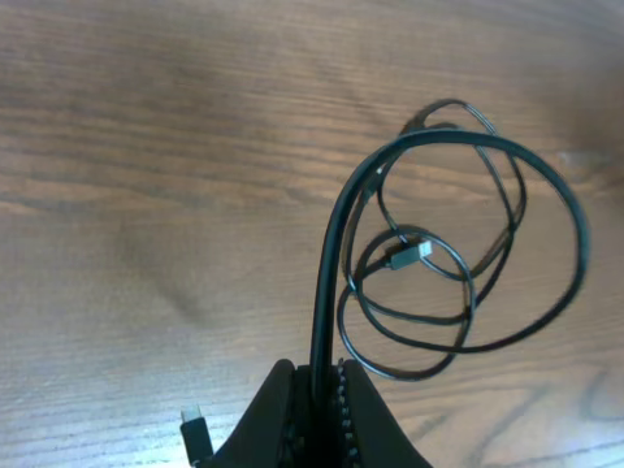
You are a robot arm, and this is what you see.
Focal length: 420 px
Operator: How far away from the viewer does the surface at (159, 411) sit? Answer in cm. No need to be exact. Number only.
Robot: 27
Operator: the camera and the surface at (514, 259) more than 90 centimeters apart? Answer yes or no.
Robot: no
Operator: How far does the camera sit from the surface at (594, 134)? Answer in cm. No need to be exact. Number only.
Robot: 47
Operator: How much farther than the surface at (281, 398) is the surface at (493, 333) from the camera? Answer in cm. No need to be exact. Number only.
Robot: 30
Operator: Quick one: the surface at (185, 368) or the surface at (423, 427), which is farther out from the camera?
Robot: surface at (423, 427)
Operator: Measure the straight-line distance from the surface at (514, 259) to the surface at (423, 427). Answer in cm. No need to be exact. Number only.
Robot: 18
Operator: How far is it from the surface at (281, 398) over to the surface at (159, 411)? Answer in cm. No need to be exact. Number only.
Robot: 24
